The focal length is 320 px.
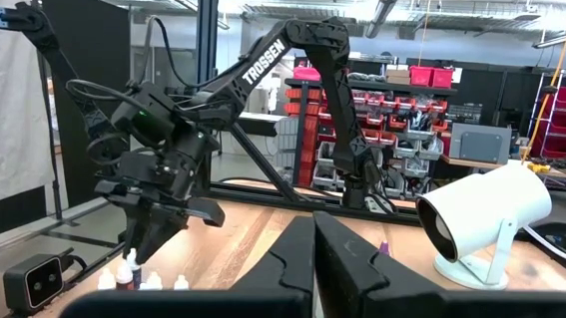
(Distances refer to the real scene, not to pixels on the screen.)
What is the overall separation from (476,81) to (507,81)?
31.6cm

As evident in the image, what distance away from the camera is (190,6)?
4.41 meters

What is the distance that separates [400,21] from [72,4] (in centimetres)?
390.0

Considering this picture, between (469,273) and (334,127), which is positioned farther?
(334,127)

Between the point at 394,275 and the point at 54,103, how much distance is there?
2671mm

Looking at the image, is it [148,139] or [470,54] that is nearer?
[148,139]

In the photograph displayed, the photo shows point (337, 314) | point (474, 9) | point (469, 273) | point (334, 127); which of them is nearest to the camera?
point (337, 314)

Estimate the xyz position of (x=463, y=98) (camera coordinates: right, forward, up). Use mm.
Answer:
(2012, 3605, 678)

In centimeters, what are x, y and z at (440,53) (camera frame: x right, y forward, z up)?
(216.7, 446.2, 145.4)

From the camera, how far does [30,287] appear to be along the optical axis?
334 mm

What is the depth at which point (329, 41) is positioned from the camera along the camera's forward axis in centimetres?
57.6

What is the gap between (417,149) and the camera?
2097 mm

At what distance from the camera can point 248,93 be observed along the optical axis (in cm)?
49.5

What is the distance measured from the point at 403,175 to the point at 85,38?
2.50 meters

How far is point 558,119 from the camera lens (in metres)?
3.43

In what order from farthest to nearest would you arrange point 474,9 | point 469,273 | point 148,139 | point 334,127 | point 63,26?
point 474,9 > point 63,26 > point 334,127 > point 469,273 > point 148,139

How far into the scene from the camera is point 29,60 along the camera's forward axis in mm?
1988

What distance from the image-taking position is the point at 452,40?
173.80 inches

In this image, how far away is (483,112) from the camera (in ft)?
11.75

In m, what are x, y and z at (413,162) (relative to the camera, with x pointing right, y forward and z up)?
(0.866, 2.139, -0.027)

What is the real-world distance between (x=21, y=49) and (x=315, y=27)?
218.4 centimetres

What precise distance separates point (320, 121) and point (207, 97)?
2.00m
